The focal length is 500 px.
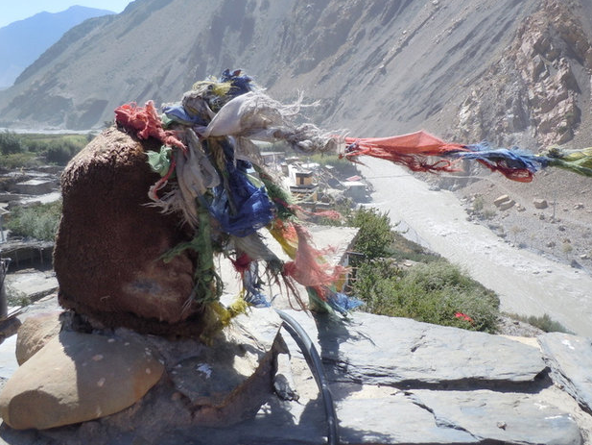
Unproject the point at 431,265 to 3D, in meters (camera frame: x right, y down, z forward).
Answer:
(3.23, 1.03, 11.76)

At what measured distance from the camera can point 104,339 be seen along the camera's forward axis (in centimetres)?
276

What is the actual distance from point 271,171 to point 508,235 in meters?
23.1

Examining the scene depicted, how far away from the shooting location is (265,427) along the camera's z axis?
8.74 ft

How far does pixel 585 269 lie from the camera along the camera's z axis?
19341 millimetres

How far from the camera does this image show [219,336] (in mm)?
3115

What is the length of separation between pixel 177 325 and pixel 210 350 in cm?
26

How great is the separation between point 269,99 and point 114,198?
965 millimetres

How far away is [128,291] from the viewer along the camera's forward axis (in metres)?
2.74

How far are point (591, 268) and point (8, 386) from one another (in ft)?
70.4

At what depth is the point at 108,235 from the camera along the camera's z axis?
2670 mm

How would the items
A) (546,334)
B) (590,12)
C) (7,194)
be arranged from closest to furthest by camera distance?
(546,334)
(7,194)
(590,12)

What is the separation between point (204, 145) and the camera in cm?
272

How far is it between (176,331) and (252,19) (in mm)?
76848

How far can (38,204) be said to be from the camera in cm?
2043

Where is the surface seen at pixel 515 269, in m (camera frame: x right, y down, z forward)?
(8.96, 1.92, 19.97)

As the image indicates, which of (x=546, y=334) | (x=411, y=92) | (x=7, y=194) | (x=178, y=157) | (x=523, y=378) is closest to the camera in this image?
(x=178, y=157)

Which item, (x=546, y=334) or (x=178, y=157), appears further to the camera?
(x=546, y=334)

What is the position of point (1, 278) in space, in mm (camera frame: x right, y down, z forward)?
(-3445, 649, 5926)

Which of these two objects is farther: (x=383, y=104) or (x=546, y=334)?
(x=383, y=104)

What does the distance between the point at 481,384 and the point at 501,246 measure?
21.0 metres

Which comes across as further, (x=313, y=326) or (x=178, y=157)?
(x=313, y=326)

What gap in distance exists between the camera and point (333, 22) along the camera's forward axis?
197ft
